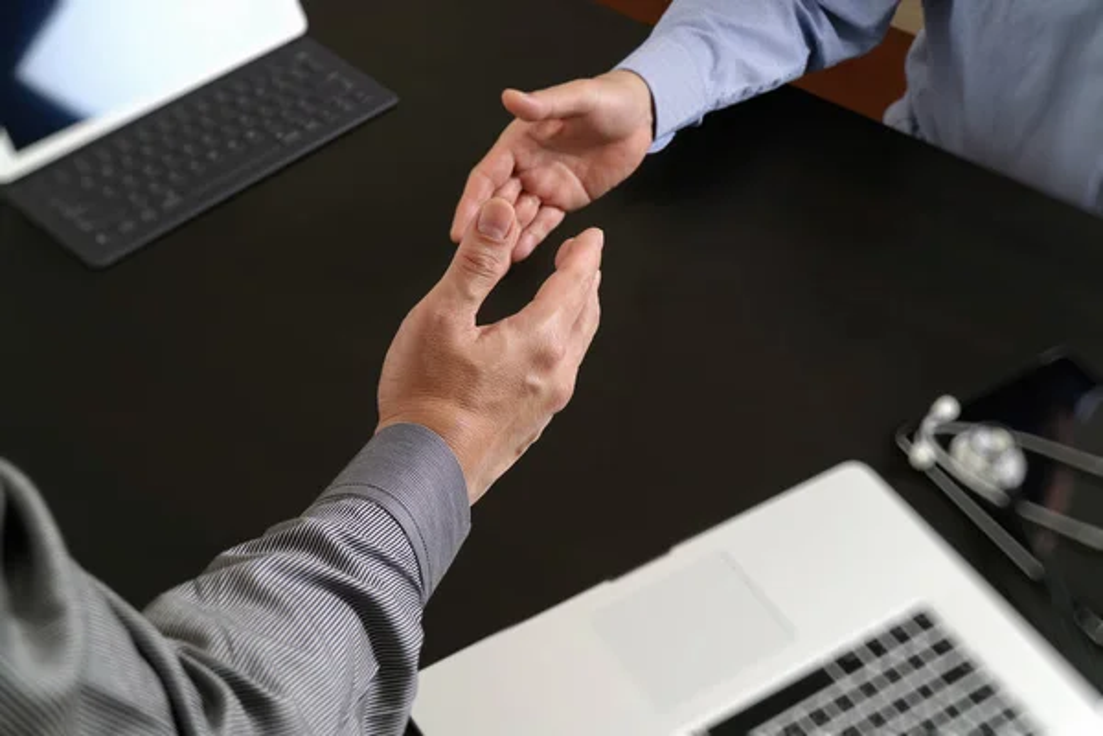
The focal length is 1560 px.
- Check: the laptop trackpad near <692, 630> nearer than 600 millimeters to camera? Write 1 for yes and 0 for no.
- 0
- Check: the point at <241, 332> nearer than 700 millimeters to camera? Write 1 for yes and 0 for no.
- 0
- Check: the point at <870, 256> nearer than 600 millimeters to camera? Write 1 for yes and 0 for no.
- 0
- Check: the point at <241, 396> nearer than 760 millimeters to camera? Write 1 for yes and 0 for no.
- 0
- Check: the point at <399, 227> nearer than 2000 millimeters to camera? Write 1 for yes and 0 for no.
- 1
